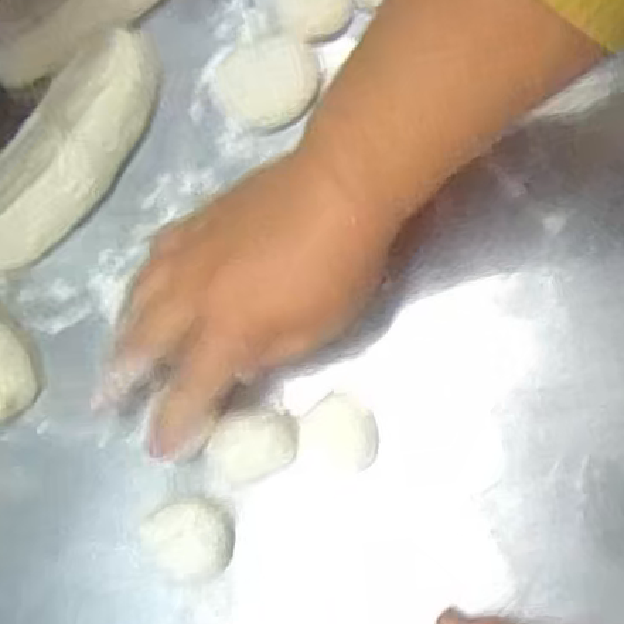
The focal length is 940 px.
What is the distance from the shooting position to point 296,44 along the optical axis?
48.7 cm

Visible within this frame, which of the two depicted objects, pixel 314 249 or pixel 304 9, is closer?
pixel 314 249

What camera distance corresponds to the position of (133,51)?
487mm

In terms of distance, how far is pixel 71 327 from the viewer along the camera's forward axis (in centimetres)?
47.7

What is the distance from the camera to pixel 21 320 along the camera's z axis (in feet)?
1.571

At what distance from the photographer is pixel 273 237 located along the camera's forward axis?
1.242 ft

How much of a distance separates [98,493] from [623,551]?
247 mm

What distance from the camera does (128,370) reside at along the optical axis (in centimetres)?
40.6

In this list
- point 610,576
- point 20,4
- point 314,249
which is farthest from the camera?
point 20,4

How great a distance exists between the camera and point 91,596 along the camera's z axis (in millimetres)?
448

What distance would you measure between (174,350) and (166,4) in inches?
7.99

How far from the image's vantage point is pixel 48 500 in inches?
18.08

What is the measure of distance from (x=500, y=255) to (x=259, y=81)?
6.04 inches

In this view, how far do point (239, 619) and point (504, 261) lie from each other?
211 millimetres

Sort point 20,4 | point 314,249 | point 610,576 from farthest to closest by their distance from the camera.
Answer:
1. point 20,4
2. point 610,576
3. point 314,249

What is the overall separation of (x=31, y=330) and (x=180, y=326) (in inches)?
4.53

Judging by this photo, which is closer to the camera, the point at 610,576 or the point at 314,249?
the point at 314,249

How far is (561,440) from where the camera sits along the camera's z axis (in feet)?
1.430

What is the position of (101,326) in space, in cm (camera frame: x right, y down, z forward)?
(-10.4, 0.7, 47.7)

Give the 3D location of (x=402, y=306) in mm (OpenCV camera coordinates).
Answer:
(44, -3, 457)

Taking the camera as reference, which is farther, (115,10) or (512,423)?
(115,10)

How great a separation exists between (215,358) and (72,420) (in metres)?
0.107

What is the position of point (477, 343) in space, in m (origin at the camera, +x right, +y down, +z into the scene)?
(0.080, 0.015, 0.450)
